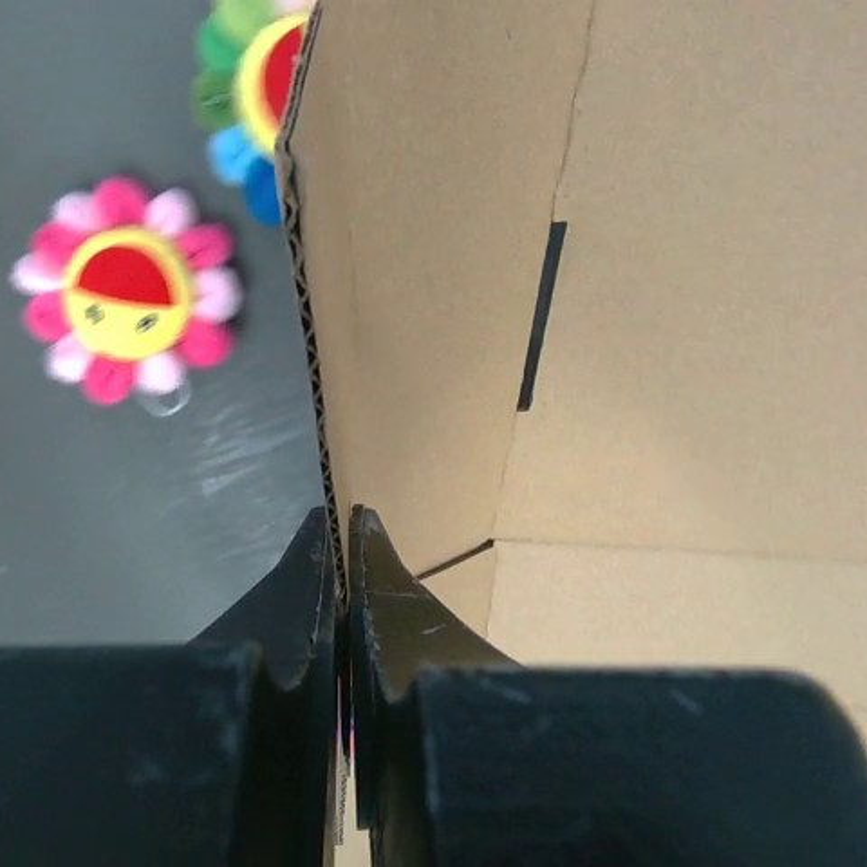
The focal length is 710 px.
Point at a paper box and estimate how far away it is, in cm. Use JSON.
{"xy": [604, 233], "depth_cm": 18.1}
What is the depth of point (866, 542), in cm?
22.7
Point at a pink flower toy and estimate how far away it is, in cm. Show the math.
Position in the image: (125, 279)
Edge pixels: (49, 221), (209, 367)
Span in pixels = √((209 - 49)² + (367 - 221)²) = 217 px
Real span ≈ 6.5 cm
Depth = focal length · real span / span in pixels = 710 · 6.5 / 217 = 21.3 cm
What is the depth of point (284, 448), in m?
0.246
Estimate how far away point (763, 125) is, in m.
0.170
